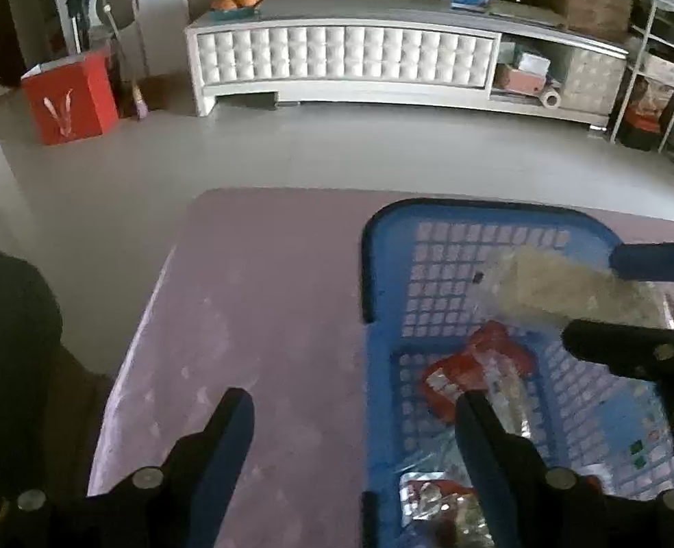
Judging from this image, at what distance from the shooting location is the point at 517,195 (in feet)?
3.959

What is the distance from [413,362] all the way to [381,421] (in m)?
0.163

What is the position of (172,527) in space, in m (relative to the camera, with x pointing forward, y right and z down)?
(0.064, -0.031, 0.047)

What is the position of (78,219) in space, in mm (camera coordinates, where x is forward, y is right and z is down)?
(1161, -835, -180)

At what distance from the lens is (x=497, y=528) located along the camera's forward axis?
72mm

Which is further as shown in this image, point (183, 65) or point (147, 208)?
point (183, 65)

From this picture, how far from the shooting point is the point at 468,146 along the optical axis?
1374 millimetres

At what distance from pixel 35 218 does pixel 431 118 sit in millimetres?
1486

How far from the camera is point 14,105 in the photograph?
194.0cm

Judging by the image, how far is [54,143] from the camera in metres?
1.486

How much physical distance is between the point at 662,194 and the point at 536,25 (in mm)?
813

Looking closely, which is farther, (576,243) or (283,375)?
(283,375)

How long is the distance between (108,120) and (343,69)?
3.274 feet

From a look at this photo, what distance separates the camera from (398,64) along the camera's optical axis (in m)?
1.374

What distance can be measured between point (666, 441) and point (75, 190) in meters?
1.617

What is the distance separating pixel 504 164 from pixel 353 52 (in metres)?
0.659

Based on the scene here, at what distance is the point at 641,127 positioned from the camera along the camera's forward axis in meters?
1.367

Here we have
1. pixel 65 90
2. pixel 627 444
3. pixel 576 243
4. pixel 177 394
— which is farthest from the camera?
pixel 65 90

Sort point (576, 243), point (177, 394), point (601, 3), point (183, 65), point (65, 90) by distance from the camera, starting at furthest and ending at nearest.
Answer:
1. point (183, 65)
2. point (65, 90)
3. point (601, 3)
4. point (177, 394)
5. point (576, 243)

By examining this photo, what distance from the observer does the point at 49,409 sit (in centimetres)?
47.6

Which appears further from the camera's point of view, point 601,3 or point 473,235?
point 601,3

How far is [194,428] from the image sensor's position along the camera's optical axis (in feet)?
0.925

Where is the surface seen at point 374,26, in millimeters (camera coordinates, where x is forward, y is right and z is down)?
(1267, 121, -858)
